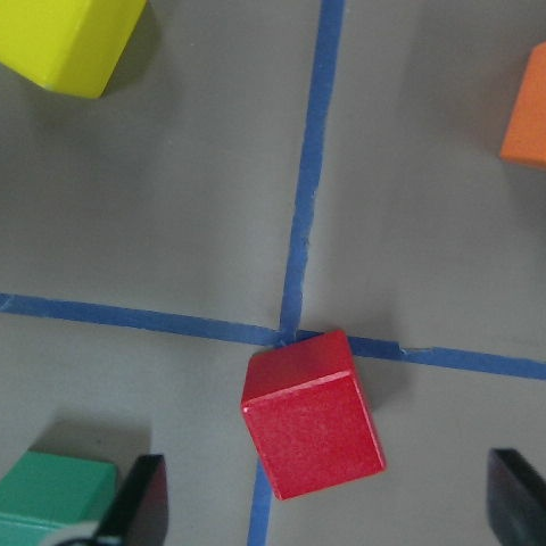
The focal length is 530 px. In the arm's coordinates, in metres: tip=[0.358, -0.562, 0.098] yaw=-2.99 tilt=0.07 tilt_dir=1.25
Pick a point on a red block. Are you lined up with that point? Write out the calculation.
Red block: pixel (306, 414)
Spot straight below the gripper: (318, 393)
Error right in the picture ≈ -0.004 m
Error up in the picture ≈ -0.009 m
Picture right, in the arm's axes = (cos(yaw), sin(yaw)) = (cos(-2.99), sin(-2.99)) = (-0.989, -0.151)
Picture up, in the arm's axes = (-sin(yaw), cos(yaw)) = (0.151, -0.989)
Move = error right × picture right + error up × picture up = -0.004 × (-0.989, -0.151) + (-0.009) × (0.151, -0.989) = (0.003, 0.010) m
Goal = tip + move = (0.358, -0.562) + (0.003, 0.010) = (0.361, -0.552) m
Distance to move = √(0.003² + 0.010²) = 0.010 m
Lined up (within 0.02 m)? 0.010 < 0.02, so yes
